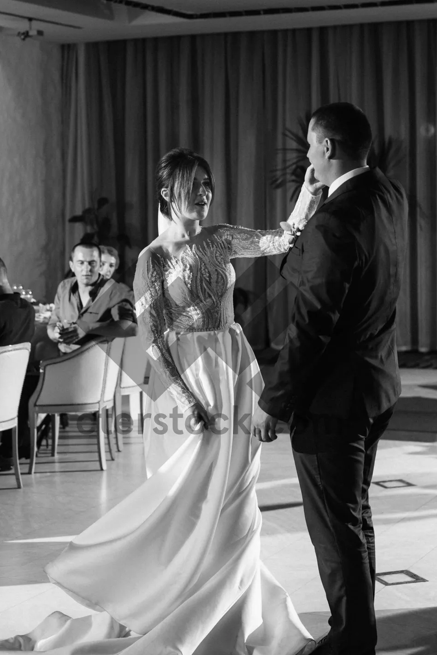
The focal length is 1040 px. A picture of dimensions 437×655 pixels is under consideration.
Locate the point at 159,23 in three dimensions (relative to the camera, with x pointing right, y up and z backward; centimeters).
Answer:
(-63, 321, -1101)

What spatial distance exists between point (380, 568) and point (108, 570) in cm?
145

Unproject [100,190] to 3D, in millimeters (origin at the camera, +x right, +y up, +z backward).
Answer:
(-1422, 1656, -12572)

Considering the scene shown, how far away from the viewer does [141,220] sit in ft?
40.8

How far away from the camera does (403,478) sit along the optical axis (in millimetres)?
5945

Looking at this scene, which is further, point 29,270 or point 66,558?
point 29,270

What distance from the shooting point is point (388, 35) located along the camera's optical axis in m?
11.2

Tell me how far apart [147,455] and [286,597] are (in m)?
0.64

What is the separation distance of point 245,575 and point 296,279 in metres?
0.97

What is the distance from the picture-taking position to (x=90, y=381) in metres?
6.21

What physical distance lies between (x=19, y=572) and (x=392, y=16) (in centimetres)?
804

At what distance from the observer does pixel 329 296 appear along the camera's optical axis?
275cm

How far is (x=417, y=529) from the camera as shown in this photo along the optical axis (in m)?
4.85

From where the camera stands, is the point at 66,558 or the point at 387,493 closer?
the point at 66,558

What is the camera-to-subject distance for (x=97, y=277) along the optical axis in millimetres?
6985

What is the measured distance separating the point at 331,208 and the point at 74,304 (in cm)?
433

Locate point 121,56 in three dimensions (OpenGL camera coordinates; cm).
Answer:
(-115, 321, -1237)

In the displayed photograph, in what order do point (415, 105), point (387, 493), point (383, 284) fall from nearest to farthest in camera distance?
point (383, 284)
point (387, 493)
point (415, 105)

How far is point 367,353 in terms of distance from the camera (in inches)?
113

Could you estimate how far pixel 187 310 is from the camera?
324 cm

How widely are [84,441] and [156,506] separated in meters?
4.13

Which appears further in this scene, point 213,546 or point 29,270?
point 29,270

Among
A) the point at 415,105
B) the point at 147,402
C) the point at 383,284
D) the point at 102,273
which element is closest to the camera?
the point at 383,284
